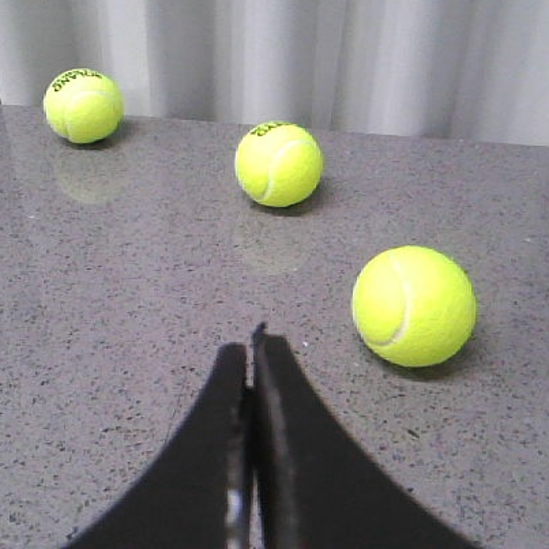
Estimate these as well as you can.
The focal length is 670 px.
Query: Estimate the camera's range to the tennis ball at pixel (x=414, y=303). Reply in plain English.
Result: About 35.3 cm.
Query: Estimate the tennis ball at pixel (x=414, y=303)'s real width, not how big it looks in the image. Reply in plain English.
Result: My estimate is 6.6 cm.
